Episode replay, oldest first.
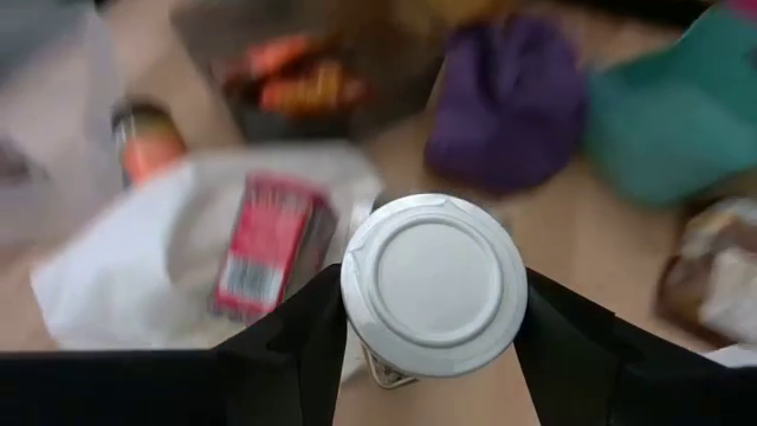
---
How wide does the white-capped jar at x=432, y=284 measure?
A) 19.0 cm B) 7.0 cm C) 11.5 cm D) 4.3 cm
D

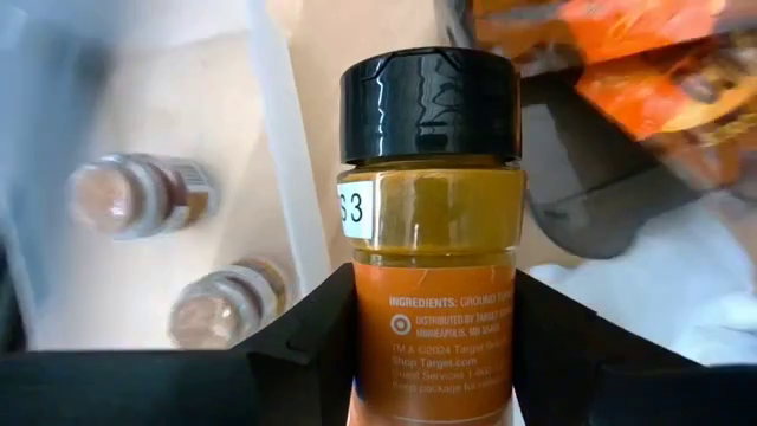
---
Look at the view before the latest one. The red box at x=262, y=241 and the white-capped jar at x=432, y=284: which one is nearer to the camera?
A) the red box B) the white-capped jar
B

